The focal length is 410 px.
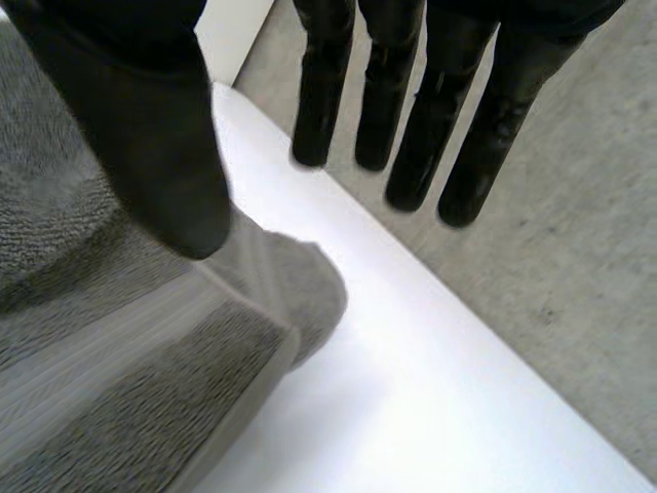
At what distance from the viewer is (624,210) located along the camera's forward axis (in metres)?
0.518

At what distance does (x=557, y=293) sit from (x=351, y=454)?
435 mm

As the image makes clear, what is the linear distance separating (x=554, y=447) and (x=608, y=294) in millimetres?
220

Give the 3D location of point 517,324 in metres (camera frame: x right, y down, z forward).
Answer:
(0.286, 0.120, 0.597)

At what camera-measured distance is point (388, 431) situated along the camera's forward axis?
305mm

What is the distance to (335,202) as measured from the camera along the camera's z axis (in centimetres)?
66.6

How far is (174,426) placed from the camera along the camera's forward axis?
201 mm

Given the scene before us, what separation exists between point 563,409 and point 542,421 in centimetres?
9.2

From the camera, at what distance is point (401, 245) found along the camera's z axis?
2.268 ft

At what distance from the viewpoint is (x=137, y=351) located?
0.226 metres

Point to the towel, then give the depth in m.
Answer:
[104,350], 0.219 m

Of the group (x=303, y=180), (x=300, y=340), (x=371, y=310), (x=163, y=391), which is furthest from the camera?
(x=303, y=180)

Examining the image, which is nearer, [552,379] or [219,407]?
[219,407]

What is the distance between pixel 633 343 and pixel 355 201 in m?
0.457

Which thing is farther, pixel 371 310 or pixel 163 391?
pixel 371 310

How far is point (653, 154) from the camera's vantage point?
499mm

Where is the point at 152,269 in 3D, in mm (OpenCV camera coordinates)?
(-116, 18, 272)

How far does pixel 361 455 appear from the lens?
0.273m
